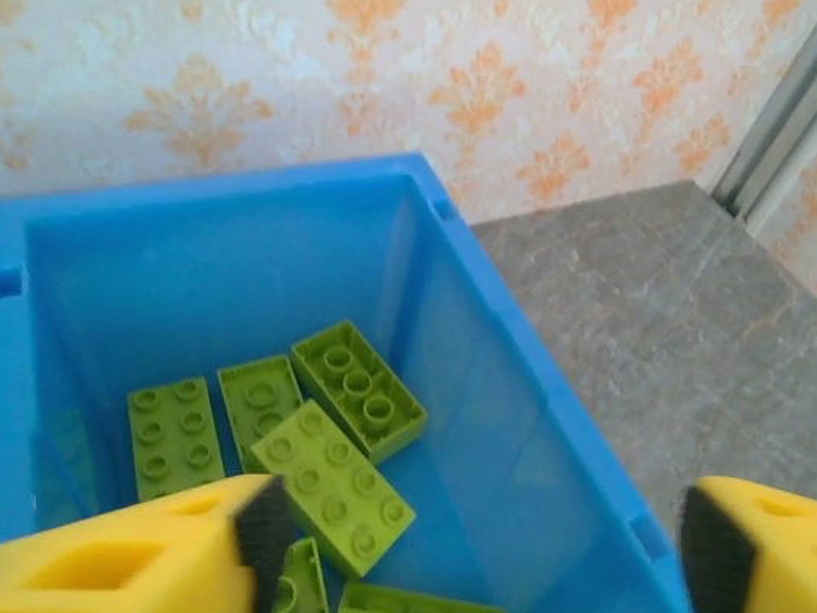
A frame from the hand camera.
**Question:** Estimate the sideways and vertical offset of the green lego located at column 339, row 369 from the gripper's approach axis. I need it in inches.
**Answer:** 2.6 inches left, 3.5 inches down

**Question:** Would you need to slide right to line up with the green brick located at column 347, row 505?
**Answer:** No

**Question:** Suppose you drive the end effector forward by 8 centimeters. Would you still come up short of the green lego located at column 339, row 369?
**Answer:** Yes

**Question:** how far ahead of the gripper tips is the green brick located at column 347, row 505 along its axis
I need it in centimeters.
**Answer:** 10.3 centimeters

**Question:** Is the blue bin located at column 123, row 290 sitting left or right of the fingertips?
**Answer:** Left

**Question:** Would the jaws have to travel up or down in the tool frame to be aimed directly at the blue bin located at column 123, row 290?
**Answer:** Down

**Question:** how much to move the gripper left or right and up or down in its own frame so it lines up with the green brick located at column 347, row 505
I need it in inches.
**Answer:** 2.1 inches left, 4.2 inches down

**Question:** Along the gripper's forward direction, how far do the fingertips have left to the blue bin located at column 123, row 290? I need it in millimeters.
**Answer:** 131 millimeters

